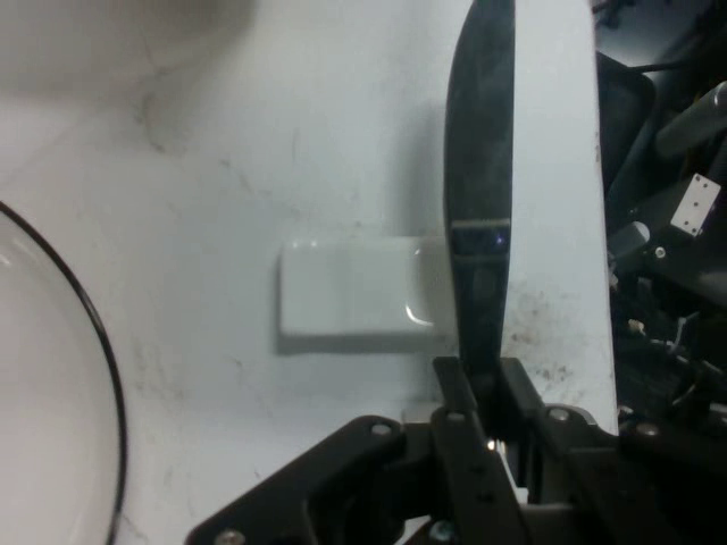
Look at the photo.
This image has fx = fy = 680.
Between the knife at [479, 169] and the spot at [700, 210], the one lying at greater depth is the spot at [700, 210].
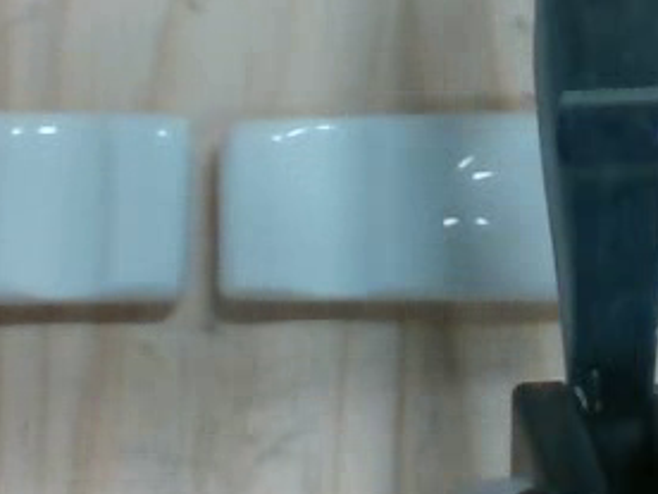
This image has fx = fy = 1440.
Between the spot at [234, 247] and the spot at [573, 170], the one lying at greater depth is the spot at [234, 247].
